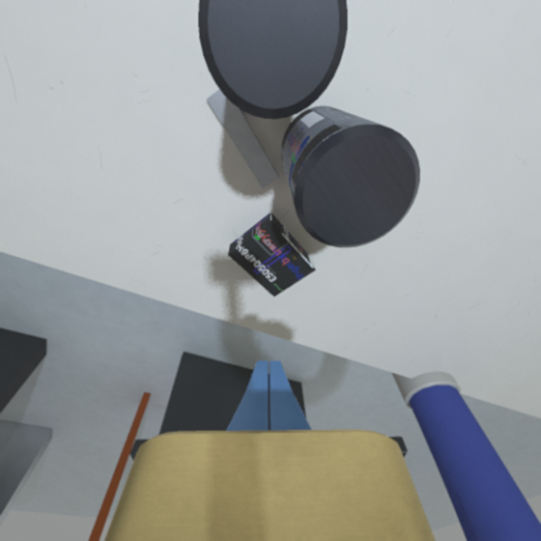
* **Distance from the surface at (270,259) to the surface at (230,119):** 0.130 m
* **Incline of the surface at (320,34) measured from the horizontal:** 0 deg
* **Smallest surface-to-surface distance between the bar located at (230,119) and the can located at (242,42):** 0.009 m
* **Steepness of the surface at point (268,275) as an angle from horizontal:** 0 deg
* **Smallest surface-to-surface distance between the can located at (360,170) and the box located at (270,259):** 0.039 m
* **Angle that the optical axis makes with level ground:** 55 deg
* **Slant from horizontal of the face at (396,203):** 0 deg
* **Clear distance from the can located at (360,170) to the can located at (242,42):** 0.018 m
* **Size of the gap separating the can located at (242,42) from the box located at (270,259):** 0.095 m
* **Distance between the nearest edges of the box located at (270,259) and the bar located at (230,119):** 0.026 m
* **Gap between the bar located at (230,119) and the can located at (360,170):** 0.008 m
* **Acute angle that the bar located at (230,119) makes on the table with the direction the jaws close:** 59 deg
